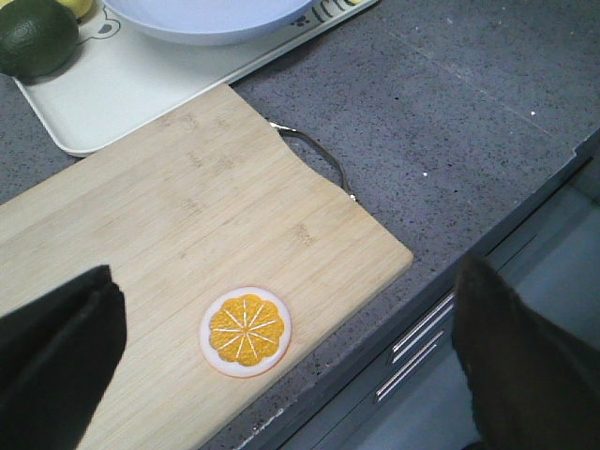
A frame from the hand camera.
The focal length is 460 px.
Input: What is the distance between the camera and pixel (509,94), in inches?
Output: The z-distance from the camera to pixel (509,94) is 16.4 inches.
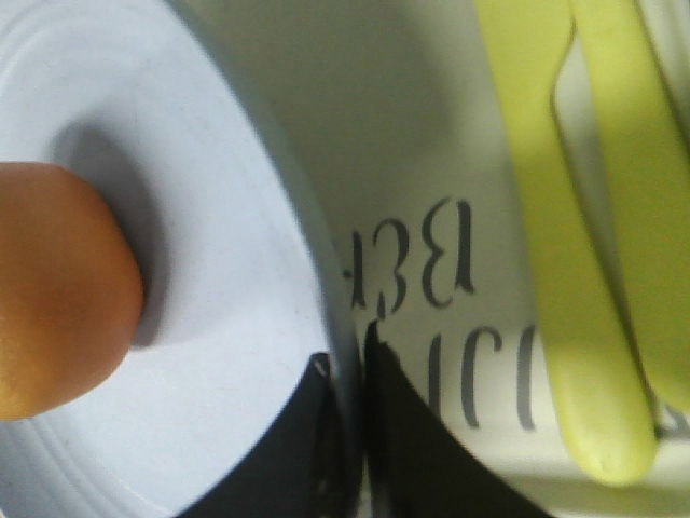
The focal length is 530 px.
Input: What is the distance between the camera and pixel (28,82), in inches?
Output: The z-distance from the camera to pixel (28,82) is 6.7 inches.
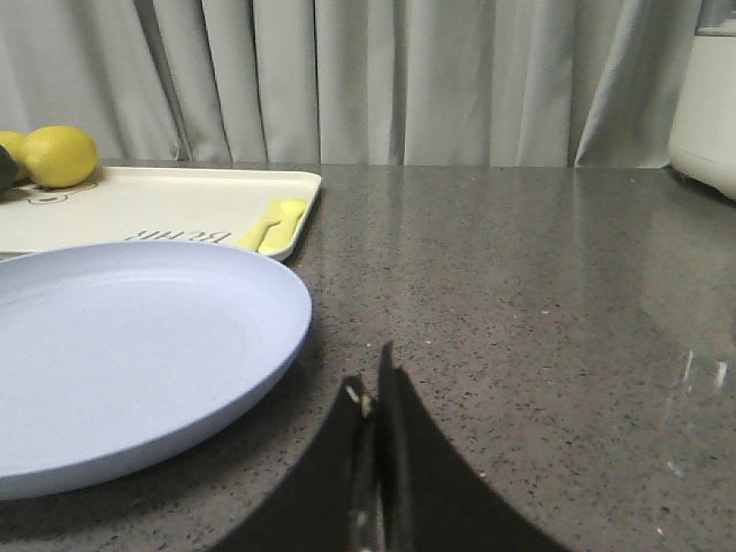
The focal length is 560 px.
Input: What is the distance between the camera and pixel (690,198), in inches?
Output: The z-distance from the camera to pixel (690,198) is 24.2 inches.
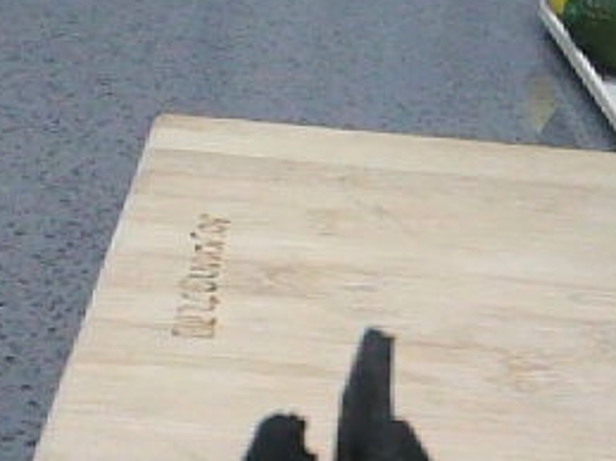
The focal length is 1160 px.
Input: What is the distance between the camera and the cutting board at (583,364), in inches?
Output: The z-distance from the camera to the cutting board at (583,364) is 10.9 inches.
